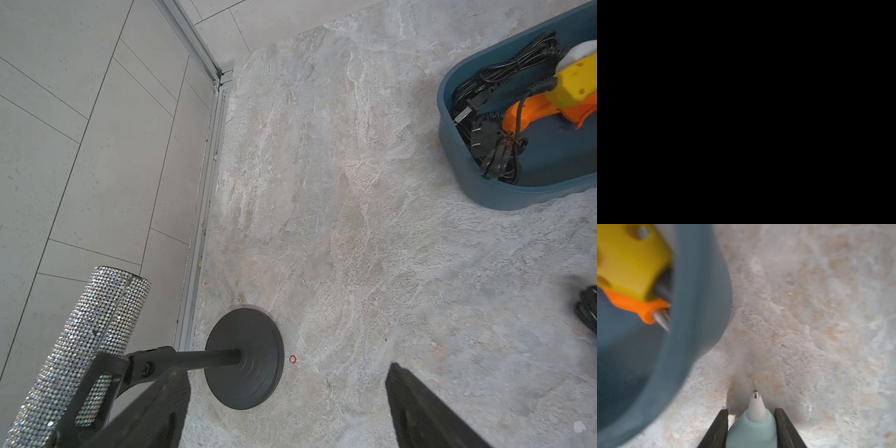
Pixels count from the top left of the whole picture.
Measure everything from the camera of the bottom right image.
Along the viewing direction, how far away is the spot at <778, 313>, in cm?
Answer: That's 8.6 centimeters.
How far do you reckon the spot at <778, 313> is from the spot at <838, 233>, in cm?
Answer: I'd say 5.5 centimeters.
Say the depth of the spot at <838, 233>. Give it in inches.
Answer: Its depth is about 3.0 inches.
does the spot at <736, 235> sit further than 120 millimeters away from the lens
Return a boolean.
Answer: false
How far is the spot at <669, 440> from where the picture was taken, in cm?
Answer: Roughly 11.2 centimeters.
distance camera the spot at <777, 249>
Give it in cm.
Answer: The camera is 8.1 centimeters from the spot at <777, 249>.
